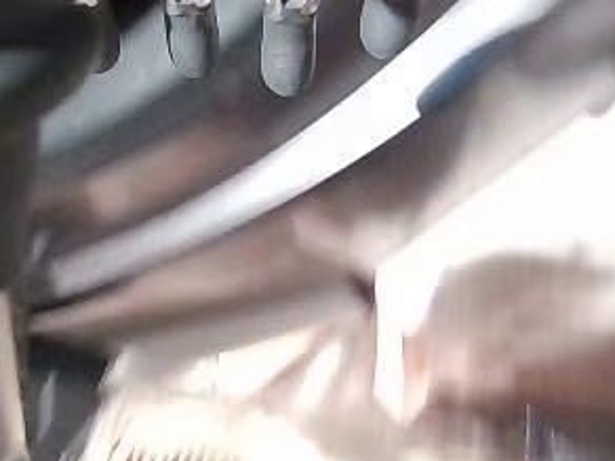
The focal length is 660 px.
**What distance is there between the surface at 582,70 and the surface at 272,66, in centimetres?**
12.0 centimetres.

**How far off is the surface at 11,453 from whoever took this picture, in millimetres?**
82 millimetres.

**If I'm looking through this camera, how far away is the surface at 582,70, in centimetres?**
23.5 centimetres.

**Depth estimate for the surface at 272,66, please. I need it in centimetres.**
16.4 centimetres.

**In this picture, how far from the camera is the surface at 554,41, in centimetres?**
22.9 centimetres.

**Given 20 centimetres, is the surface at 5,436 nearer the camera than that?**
Yes.

